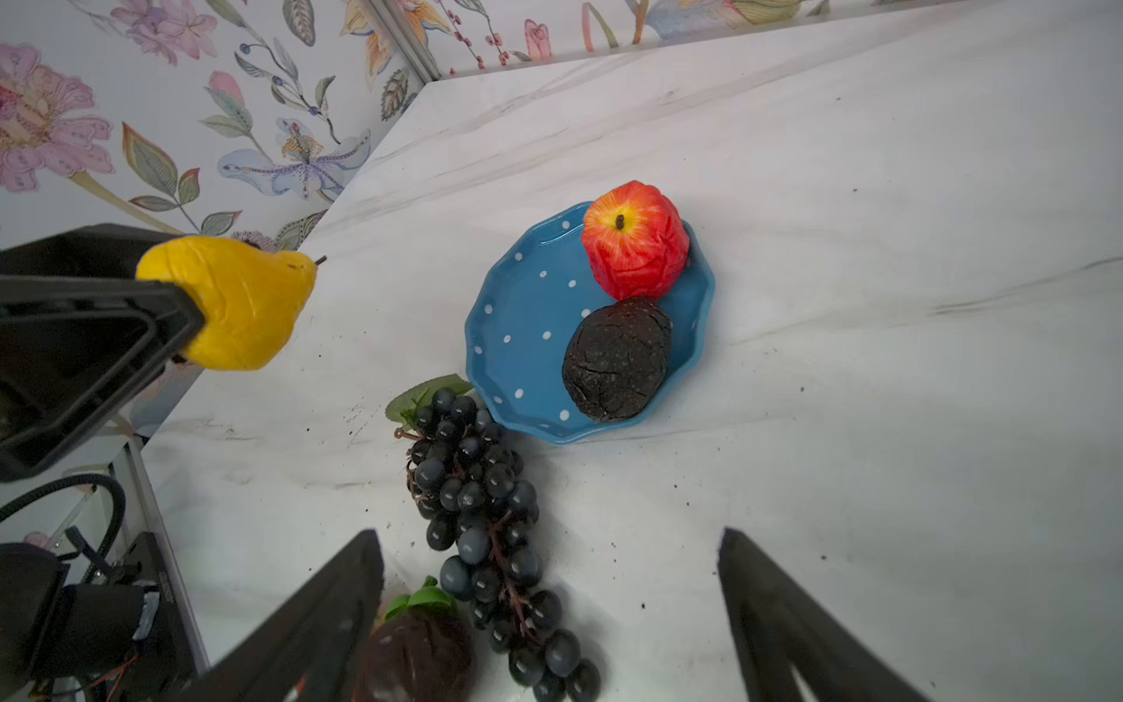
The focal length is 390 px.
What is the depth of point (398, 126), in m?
0.68
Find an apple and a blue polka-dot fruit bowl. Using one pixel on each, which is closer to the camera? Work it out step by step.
Apple: pixel (633, 237), depth ≈ 24.0 cm
Blue polka-dot fruit bowl: pixel (540, 291), depth ≈ 34.1 cm
Compare the depths: 24.0 < 34.1
Answer: apple
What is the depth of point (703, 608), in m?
0.20
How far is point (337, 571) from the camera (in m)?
0.08
